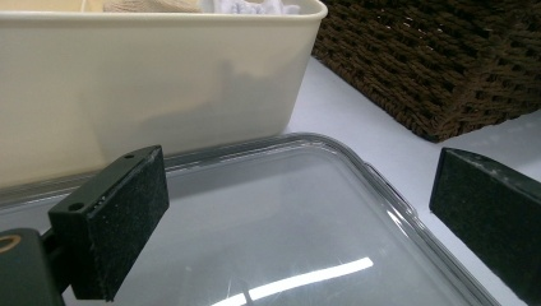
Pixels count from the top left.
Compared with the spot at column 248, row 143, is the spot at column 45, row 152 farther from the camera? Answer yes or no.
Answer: no
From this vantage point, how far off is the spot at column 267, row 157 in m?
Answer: 0.162 meters
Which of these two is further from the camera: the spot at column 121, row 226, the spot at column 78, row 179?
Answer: the spot at column 78, row 179
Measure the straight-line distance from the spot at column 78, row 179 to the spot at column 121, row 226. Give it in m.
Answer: 0.082 meters
